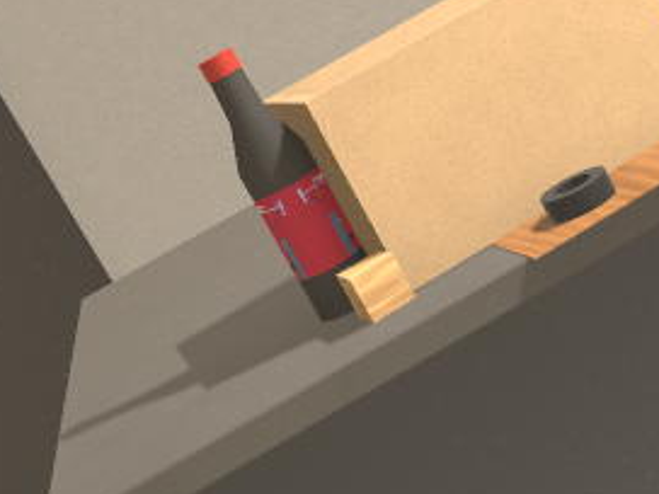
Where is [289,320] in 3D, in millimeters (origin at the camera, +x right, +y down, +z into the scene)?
(-34, 64, 1288)

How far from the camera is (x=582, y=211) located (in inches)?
43.60

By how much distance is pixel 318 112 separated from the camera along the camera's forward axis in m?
1.132

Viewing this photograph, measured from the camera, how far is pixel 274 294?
1419mm

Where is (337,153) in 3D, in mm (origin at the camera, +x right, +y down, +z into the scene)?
(7, -72, 1138)

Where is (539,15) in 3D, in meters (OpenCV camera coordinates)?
(0.166, -0.183, 1.162)

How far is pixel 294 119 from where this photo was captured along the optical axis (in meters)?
1.214

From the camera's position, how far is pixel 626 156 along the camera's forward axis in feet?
3.901

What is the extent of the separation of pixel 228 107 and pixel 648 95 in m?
0.339

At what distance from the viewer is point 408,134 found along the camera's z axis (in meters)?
1.148

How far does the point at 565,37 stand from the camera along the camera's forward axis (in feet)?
3.833

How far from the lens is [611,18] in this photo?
117.5cm

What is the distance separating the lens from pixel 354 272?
1143 millimetres
